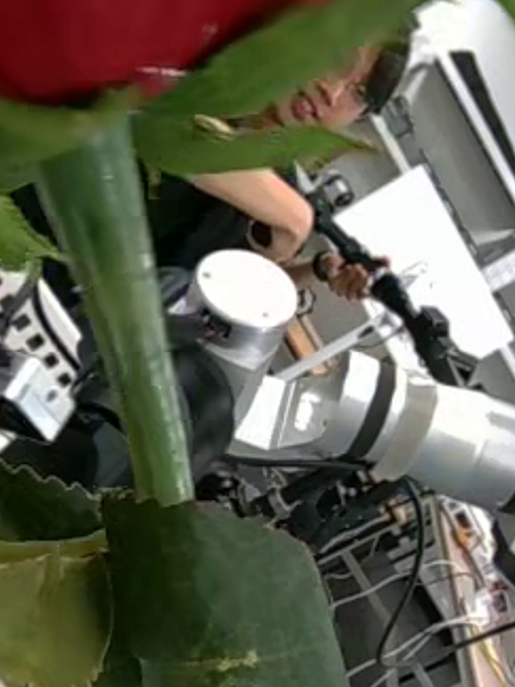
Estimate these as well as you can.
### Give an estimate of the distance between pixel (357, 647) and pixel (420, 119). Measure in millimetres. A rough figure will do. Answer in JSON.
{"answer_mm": 2985}

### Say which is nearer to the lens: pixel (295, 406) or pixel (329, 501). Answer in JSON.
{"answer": "pixel (295, 406)"}

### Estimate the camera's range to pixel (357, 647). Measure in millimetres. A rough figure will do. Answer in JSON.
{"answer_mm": 3726}

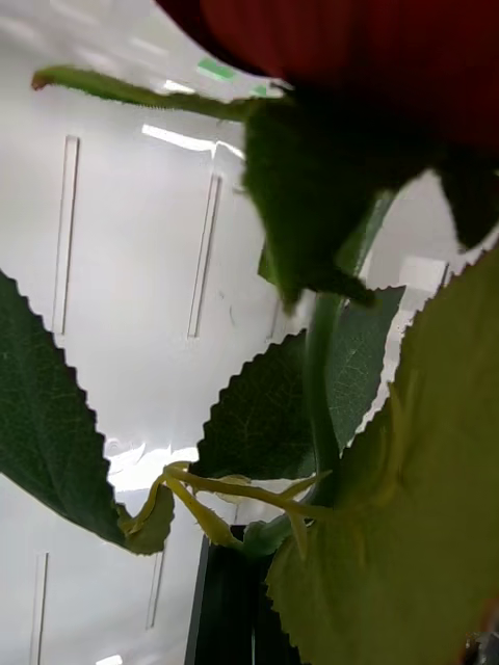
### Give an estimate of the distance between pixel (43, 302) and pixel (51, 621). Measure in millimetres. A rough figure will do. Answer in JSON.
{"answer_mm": 154}

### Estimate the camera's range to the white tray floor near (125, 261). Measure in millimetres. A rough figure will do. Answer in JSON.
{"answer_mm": 171}

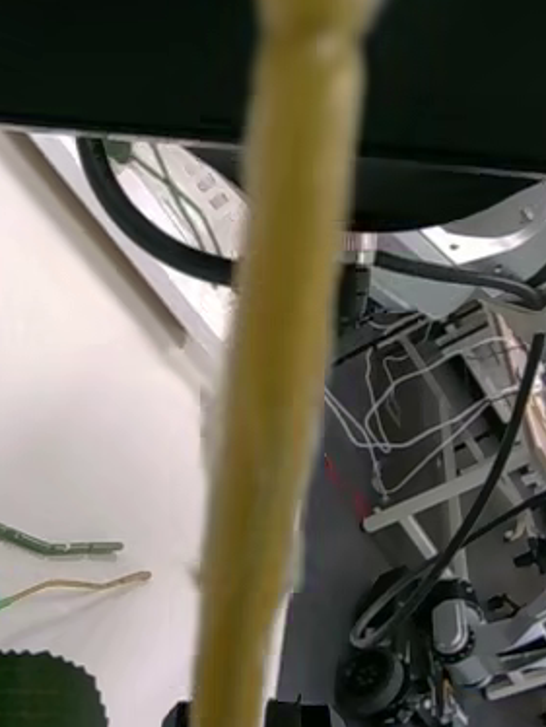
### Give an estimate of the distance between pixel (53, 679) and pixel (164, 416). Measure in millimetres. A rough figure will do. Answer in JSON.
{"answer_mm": 344}

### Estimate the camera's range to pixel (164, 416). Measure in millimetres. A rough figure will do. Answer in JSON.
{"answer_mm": 626}

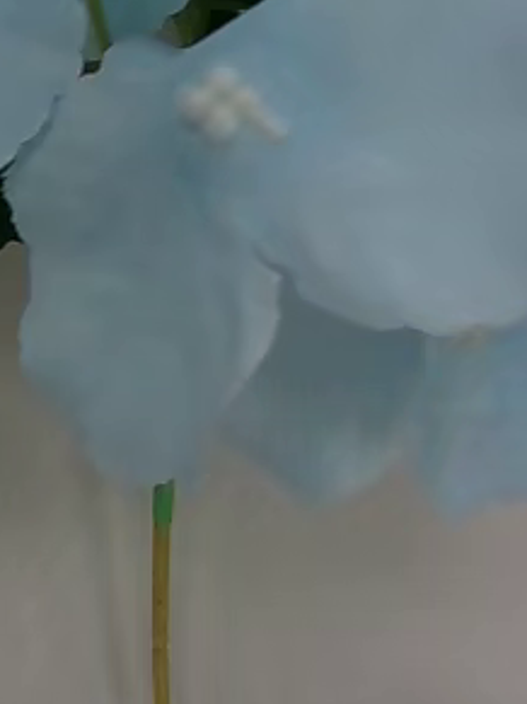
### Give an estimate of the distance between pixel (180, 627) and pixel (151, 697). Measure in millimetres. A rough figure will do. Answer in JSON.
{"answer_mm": 15}

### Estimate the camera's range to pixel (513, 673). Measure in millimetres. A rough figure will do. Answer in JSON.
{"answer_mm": 205}

